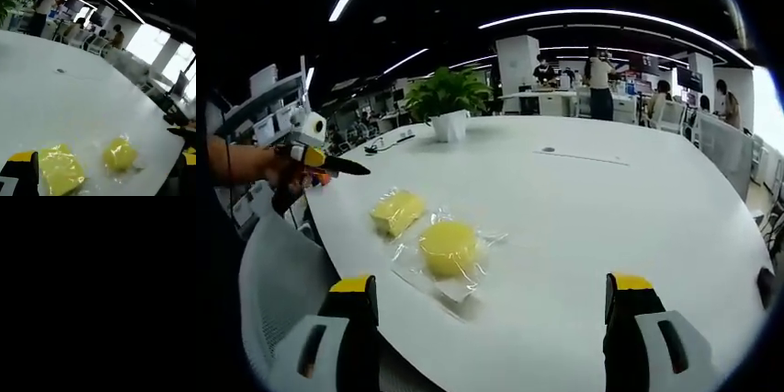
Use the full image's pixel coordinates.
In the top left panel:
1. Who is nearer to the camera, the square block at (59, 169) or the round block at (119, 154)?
The square block.
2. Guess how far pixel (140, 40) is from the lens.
503.3 cm.
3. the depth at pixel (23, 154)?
8.7 cm.
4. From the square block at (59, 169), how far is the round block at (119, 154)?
14.6 cm.
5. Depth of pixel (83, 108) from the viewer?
42.0 cm.
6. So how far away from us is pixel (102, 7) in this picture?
514.9 cm.
